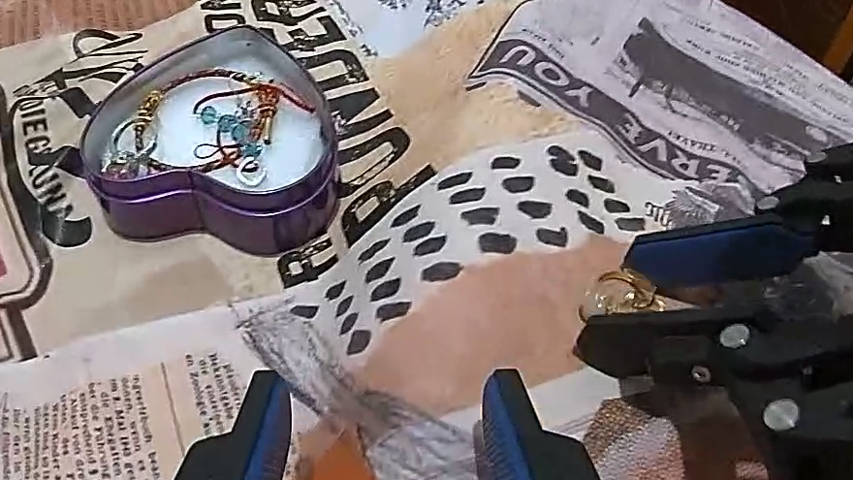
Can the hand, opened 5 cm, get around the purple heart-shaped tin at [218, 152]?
no
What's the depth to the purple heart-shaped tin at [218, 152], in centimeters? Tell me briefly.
The camera is 22.3 cm from the purple heart-shaped tin at [218, 152].
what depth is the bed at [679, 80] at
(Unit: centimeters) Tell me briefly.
Its depth is about 27.8 cm.
